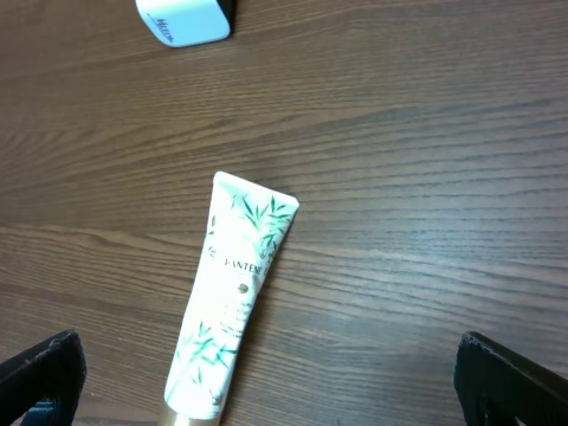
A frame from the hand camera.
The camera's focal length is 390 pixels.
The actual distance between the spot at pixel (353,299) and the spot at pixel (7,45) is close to 61.7 cm.
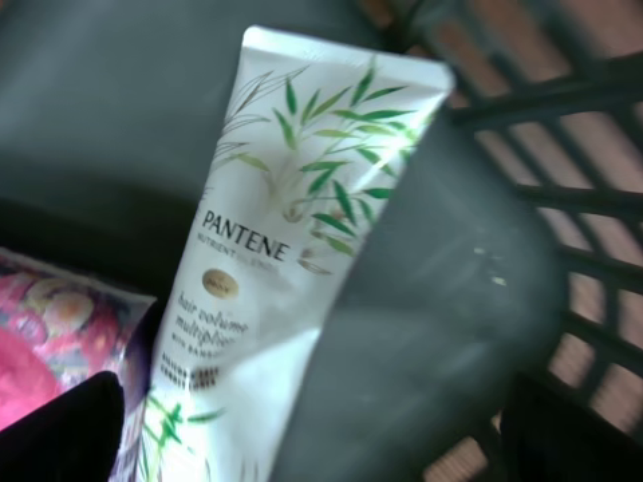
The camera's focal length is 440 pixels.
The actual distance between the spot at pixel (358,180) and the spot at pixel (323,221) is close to 1.7 cm.
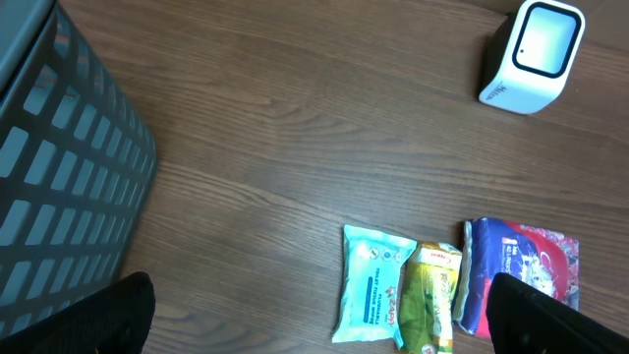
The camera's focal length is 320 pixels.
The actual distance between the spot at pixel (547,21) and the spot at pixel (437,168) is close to 22.9 cm.
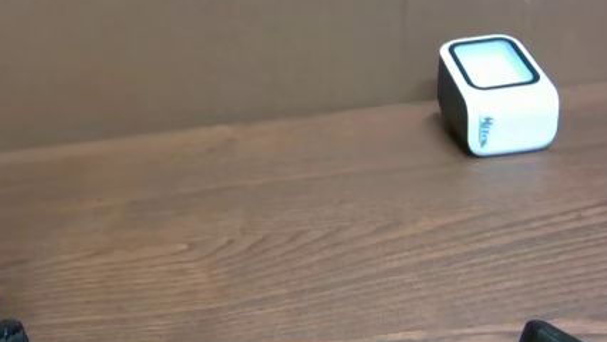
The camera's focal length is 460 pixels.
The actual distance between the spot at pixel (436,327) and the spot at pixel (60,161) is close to 48.4 cm.
